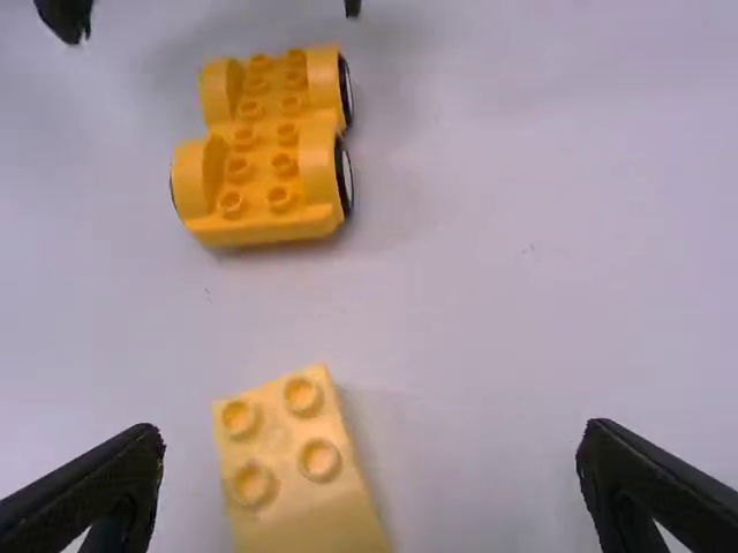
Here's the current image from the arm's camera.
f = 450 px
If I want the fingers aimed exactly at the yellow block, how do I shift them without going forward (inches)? 0.6 inches left and 0.6 inches down
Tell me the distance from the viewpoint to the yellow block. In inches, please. 4.0 inches
